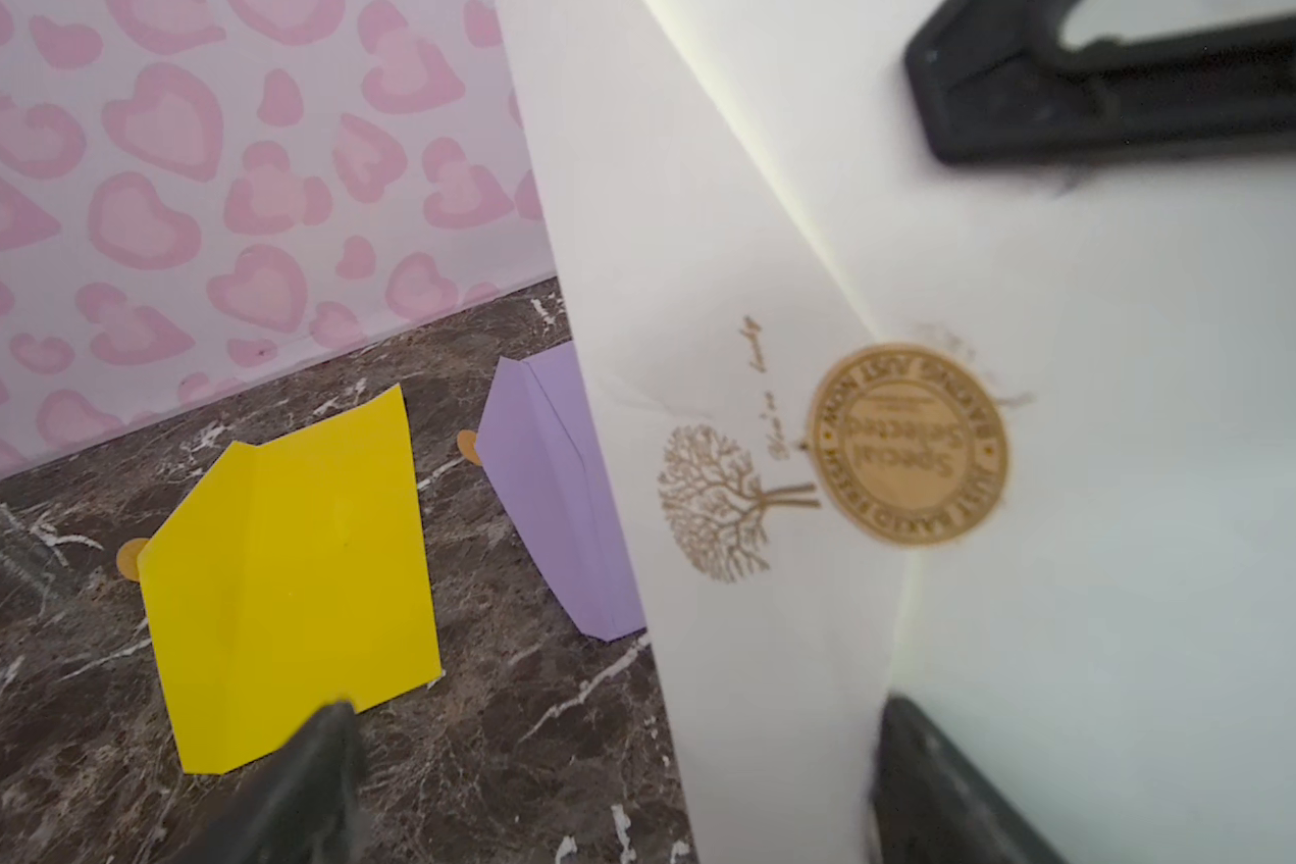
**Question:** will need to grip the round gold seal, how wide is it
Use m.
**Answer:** 0.023

